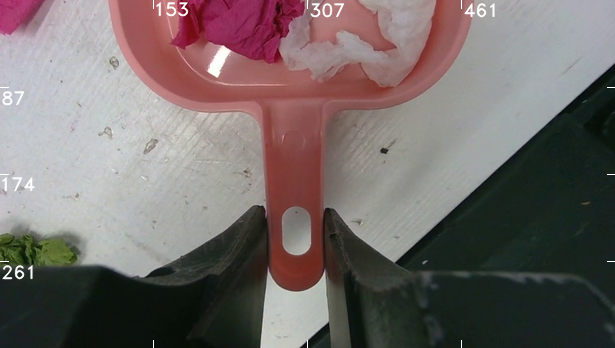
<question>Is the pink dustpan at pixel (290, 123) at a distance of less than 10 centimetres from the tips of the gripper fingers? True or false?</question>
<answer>true</answer>
